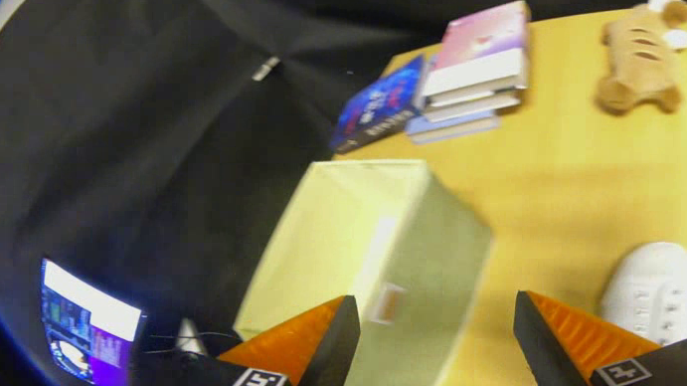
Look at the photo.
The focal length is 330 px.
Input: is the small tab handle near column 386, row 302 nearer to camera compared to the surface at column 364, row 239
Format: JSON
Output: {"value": true}
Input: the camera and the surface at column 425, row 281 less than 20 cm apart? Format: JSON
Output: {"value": false}
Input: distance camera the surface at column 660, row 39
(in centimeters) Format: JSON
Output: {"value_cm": 22.6}
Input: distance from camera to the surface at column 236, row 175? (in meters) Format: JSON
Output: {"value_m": 1.026}
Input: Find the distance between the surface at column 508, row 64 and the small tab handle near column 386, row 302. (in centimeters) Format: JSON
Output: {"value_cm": 37.4}
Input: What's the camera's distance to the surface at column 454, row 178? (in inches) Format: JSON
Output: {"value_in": 18.2}
